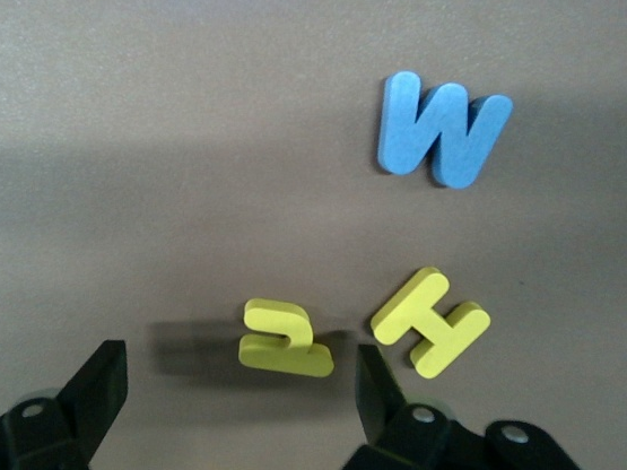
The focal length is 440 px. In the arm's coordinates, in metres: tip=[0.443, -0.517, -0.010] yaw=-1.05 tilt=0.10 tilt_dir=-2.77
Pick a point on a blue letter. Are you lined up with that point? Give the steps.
Blue letter: pixel (464, 130)
Spot straight below the gripper: (241, 369)
Gap right in the image ≈ 0.072 m
Gap up in the image ≈ 0.088 m
Image right, in the arm's axes = (cos(yaw), sin(yaw)) = (cos(-1.05), sin(-1.05)) = (0.498, -0.867)
Image up, in the arm's axes = (-sin(yaw), cos(yaw)) = (0.867, 0.498)
Move = gap right × image right + gap up × image up = 0.072 × (0.498, -0.867) + 0.088 × (0.867, 0.498) = (0.112, -0.019) m
New position = tip + move = (0.443, -0.517) + (0.112, -0.019) = (0.555, -0.536) m
Length of the move = √(0.112² + (-0.019)²) = 0.114 m
Lined up (within 0.02 m)? 0.114 ≥ 0.02, so no
